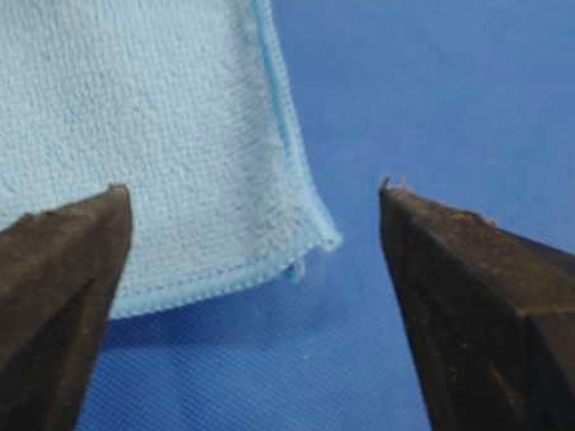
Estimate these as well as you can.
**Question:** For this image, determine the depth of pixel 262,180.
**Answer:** 0.198 m

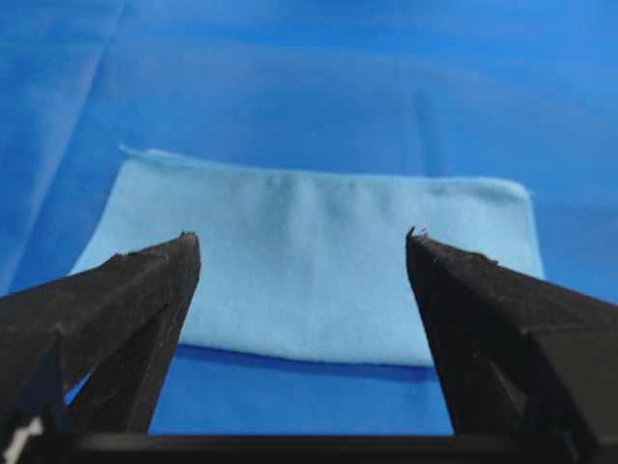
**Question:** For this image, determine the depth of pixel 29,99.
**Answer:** 0.480 m

